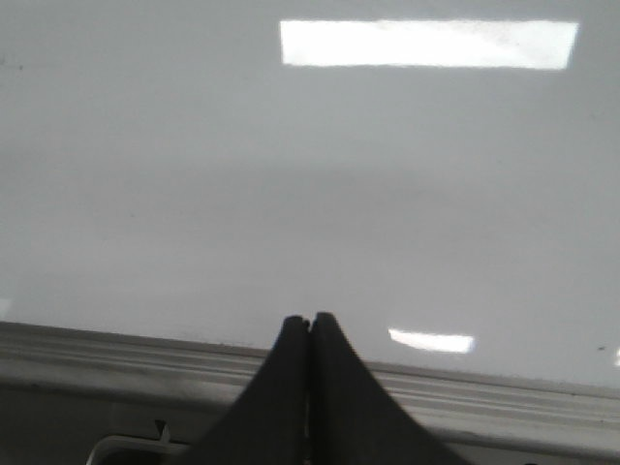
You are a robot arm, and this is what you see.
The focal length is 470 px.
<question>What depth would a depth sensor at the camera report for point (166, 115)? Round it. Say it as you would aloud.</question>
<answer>Seven inches.</answer>
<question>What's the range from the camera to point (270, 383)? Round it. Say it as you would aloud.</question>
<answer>Three inches.</answer>
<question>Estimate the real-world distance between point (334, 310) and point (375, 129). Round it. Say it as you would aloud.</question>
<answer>Three inches.</answer>
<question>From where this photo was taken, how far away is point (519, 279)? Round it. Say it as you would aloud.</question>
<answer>Seven inches.</answer>
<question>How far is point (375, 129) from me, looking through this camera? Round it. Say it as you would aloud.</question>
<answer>Seven inches.</answer>
